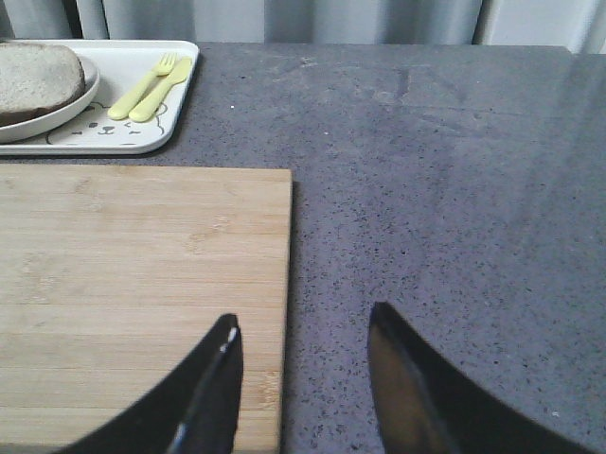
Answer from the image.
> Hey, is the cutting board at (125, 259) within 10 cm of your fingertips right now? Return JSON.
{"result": false}
